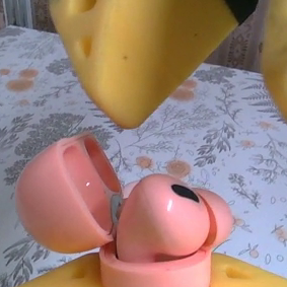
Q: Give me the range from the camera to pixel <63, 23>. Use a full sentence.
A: The estimated depth of pixel <63, 23> from the camera is 3.7 inches.
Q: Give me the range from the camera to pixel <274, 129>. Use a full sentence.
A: The estimated depth of pixel <274, 129> from the camera is 20.5 inches.
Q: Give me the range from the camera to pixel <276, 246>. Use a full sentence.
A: The estimated depth of pixel <276, 246> from the camera is 14.1 inches.
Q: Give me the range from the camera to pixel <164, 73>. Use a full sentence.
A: The estimated depth of pixel <164, 73> from the camera is 3.8 inches.
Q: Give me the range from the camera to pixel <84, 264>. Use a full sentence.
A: The estimated depth of pixel <84, 264> from the camera is 3.3 inches.
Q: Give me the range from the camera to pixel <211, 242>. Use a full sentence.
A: The estimated depth of pixel <211, 242> from the camera is 2.8 inches.
